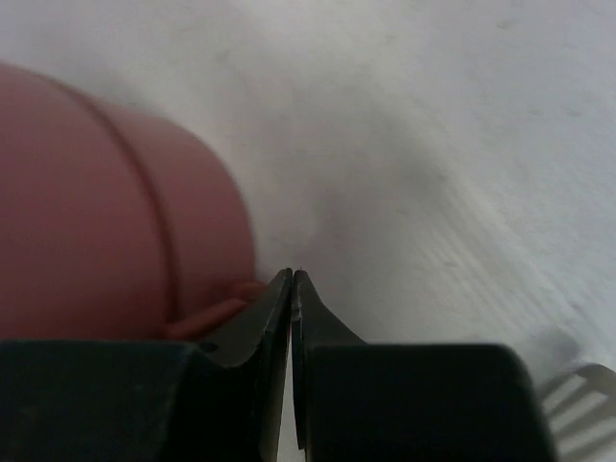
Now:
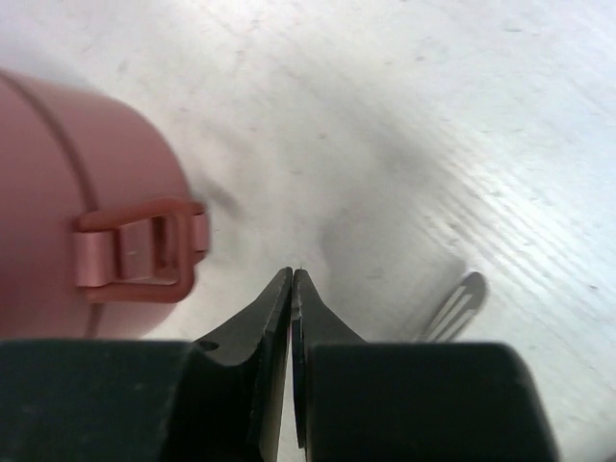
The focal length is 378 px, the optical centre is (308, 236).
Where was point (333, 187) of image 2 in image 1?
[442, 236]
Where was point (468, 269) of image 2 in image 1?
[583, 357]
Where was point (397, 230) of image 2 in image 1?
[507, 297]
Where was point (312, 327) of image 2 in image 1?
on the gripper
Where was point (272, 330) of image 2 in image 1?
on the gripper
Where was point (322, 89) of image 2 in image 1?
[452, 125]
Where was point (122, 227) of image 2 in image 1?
moved
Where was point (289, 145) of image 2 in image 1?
[399, 180]
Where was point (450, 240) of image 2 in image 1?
[569, 320]
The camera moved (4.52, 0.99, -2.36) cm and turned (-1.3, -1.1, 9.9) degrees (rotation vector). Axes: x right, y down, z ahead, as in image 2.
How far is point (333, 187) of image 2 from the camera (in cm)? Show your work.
Match in image 1: (442, 236)
Lens distortion: small
Without the rotation = (442, 236) rotated by (1.3, 1.1, -9.9) degrees = (448, 204)
Disparity in x = 448 - 333 = 115 px
Pixels from centre = 448 - 308 = 140 px
Depth = (focal length * move right - pixels from centre * move ahead) / disparity = (378 * 4.52 - 140 * (-2.36)) / 115 = (1708.56 - (-330.4)) / 115 = 2038.96 / 115 = 17.7 cm
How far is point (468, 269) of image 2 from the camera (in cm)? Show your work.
Match in image 1: (583, 357)
Lens distortion: small
Without the rotation = (583, 357) rotated by (1.3, 1.1, -9.9) degrees = (609, 299)
Disparity in x = 609 - 468 = 141 px
Pixels from centre = 609 - 308 = 301 px
Depth = (focal length * move right - pixels from centre * move ahead) / disparity = (378 * 4.52 - 301 * (-2.36)) / 141 = (1708.56 - (-710.36)) / 141 = 2418.92 / 141 = 17.2 cm
